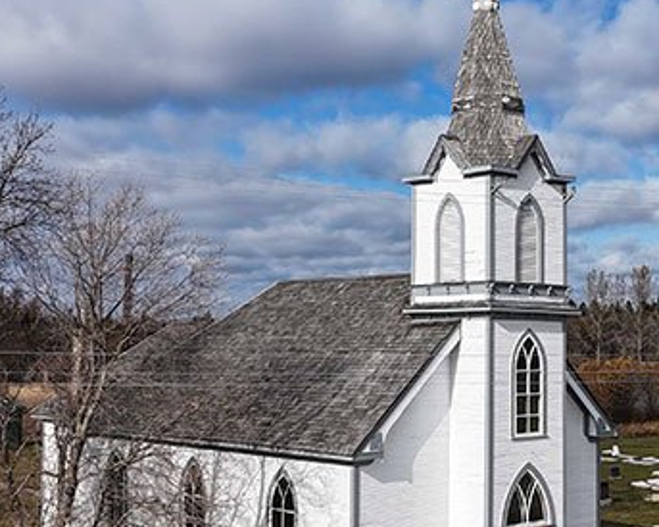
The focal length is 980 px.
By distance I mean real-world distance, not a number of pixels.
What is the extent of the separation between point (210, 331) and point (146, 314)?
9.37 metres

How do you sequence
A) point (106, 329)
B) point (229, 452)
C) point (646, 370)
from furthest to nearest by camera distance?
point (646, 370) → point (229, 452) → point (106, 329)

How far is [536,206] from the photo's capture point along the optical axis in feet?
72.0

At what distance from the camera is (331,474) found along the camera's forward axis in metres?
20.2

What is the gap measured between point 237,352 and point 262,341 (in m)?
0.74

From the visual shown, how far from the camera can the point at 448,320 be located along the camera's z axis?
21.8m

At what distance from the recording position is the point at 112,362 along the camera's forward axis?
19.0 m

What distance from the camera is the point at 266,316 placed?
27495mm

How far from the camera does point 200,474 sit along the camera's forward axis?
77.3 feet

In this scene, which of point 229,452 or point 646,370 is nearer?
point 229,452

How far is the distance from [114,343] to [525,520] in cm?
960

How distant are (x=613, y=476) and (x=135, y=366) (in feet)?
86.5

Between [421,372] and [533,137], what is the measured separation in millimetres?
5916

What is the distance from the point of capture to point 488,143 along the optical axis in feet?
71.6

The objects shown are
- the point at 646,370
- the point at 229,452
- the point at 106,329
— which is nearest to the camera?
the point at 106,329

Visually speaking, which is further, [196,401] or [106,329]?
[196,401]

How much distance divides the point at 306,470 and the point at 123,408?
713 centimetres

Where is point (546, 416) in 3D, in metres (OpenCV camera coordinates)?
(4.87, 3.43, 21.73)

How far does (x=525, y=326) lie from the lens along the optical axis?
21.5 meters

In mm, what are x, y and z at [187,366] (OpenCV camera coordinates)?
(-3885, 2835, 27349)

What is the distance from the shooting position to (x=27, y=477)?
58.5ft

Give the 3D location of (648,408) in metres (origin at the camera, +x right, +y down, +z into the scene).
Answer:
(22.08, 10.05, 66.51)

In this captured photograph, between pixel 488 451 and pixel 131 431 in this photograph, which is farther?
pixel 131 431
